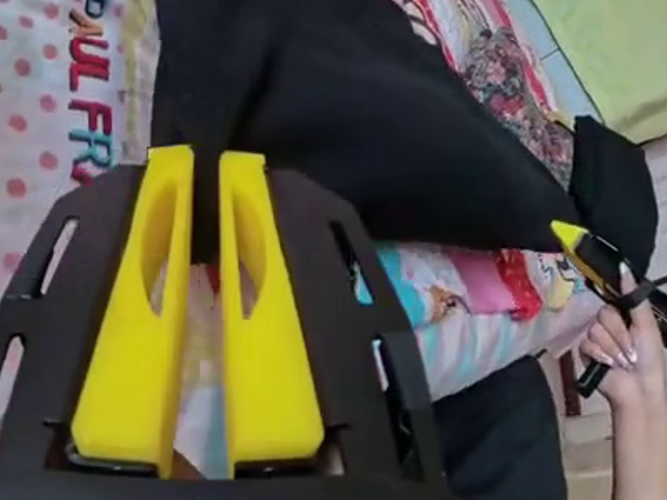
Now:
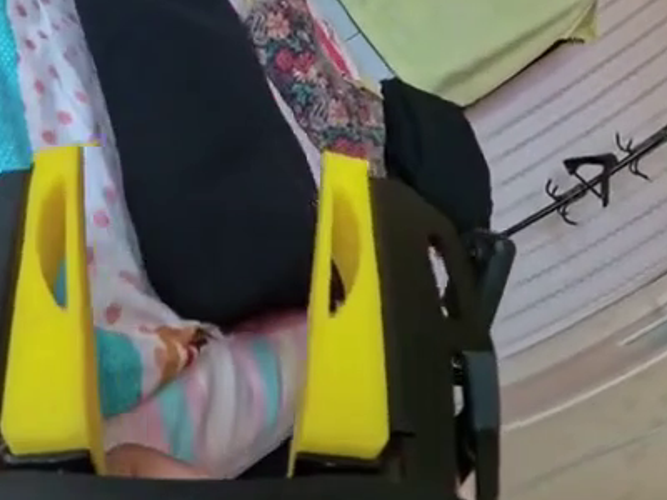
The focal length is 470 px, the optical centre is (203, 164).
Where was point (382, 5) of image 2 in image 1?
[583, 26]
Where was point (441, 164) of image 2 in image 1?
[615, 202]
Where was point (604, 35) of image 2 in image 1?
out of view
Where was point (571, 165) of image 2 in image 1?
out of view
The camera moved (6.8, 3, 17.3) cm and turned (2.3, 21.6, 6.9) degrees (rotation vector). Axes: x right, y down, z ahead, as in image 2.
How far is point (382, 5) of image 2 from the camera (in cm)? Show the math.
Match in image 1: (583, 26)
Lens distortion: too large to triangulate
Estimated depth ≈ 206.7 cm
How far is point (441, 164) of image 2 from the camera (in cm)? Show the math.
Match in image 1: (615, 202)
Lens distortion: too large to triangulate
Estimated depth ≈ 75.4 cm
